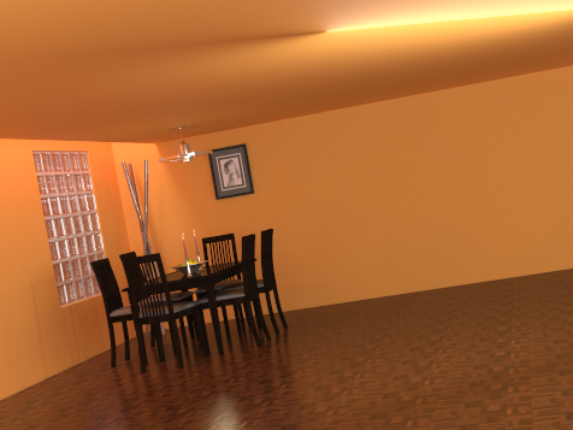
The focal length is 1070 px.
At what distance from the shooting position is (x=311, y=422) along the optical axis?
4853mm

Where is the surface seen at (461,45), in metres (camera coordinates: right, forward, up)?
(1.00, 6.10, 0.97)

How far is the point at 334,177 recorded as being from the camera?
9.55 meters

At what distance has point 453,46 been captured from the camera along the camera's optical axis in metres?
6.09

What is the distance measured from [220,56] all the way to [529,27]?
1.87m

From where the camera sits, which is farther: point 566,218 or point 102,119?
point 566,218

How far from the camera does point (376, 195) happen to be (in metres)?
9.48

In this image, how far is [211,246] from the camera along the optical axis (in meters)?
9.13

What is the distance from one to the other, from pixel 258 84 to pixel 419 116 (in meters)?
3.26

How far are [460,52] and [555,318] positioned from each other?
1.75m

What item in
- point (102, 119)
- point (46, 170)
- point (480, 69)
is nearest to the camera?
point (102, 119)

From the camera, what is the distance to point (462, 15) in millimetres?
4889

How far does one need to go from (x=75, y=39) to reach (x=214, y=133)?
19.4 feet

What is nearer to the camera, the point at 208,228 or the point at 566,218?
the point at 566,218

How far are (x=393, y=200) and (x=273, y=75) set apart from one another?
364cm

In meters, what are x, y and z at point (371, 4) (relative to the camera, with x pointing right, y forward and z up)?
(0.33, 4.17, 0.82)

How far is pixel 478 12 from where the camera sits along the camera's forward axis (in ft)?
16.1

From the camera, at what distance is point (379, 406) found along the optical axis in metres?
4.93

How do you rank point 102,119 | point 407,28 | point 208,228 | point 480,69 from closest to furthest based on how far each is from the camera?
point 407,28 → point 102,119 → point 480,69 → point 208,228

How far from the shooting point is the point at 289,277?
31.8ft

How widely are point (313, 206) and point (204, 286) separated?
2.26m

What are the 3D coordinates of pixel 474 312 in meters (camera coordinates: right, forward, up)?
(1.33, 7.48, -0.69)

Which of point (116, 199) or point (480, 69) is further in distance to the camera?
point (116, 199)
